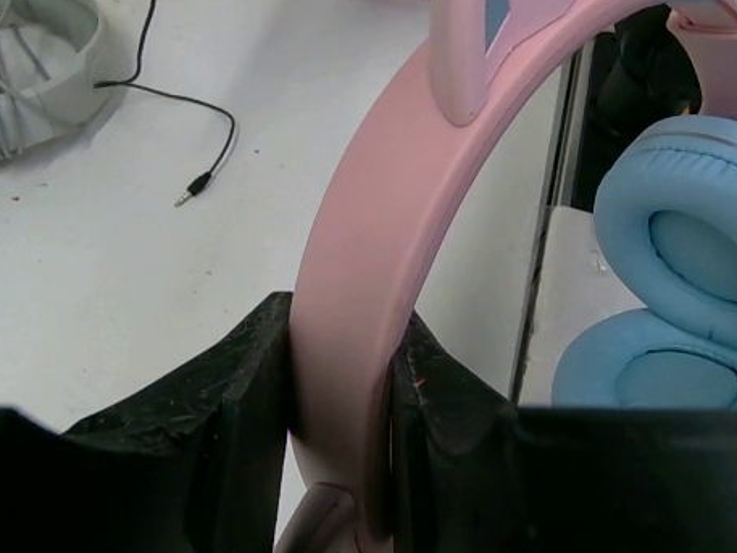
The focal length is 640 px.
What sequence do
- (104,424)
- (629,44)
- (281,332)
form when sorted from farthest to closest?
(629,44)
(281,332)
(104,424)

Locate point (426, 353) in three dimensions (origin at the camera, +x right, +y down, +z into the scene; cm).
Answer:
(1.0, 1.3, 10.9)

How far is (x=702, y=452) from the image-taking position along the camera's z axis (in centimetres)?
3.4

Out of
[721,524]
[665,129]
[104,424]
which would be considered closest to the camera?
[721,524]

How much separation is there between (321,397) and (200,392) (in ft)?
0.110

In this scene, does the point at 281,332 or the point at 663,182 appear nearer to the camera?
the point at 281,332

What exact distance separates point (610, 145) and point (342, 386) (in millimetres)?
440

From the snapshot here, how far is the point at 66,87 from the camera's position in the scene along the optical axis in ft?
1.420

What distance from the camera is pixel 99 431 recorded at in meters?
0.074

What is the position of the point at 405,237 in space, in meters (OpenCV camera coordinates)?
(0.006, -0.006, 0.104)

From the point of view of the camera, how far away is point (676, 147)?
187 mm

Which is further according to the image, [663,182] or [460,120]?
[663,182]

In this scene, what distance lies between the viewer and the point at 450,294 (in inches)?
17.11

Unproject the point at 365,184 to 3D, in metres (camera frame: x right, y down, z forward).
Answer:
(-0.001, -0.016, 0.111)

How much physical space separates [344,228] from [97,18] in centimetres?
45.2

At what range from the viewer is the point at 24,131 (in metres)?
0.425

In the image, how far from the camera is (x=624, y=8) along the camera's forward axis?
0.383ft

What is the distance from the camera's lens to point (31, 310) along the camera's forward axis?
41.0cm

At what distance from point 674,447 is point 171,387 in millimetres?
74

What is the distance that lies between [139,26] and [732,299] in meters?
0.513

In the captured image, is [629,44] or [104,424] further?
[629,44]

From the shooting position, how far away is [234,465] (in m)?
0.090

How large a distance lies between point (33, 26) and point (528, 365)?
0.483m
